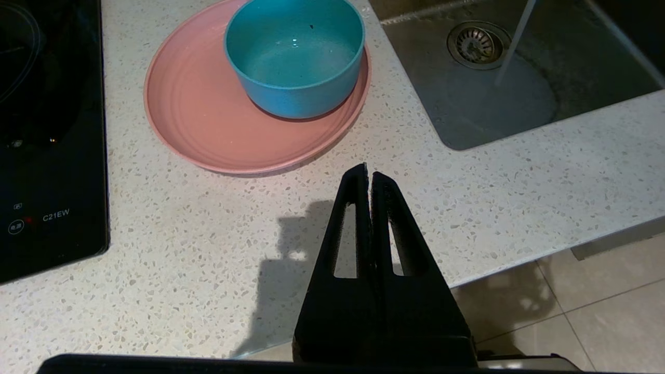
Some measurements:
Input: I'd like the distance from the camera to the black cooktop near (49, 129).
Output: 0.313 m
Input: Length of the straight line joining the black cooktop near (49, 129) and the wide pink plate near (202, 120)?
Output: 0.146 m
Input: From the camera, how far is the surface at (630, 82)?
Output: 0.549 m
Input: How far is the wide pink plate near (202, 120) from me, looking through this camera?
Output: 0.311 m
Input: Distance from the teal-blue bowl near (294, 55) to the surface at (116, 122)?
Output: 0.181 m
Input: What's the distance between the surface at (193, 22) and the surface at (334, 132)?
Output: 0.193 m
